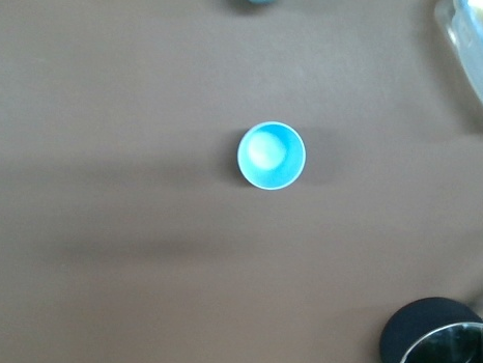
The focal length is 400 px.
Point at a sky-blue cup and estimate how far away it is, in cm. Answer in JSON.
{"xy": [272, 149], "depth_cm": 52.2}
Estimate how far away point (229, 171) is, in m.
0.545
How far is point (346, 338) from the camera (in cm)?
62.9
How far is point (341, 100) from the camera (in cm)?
51.8
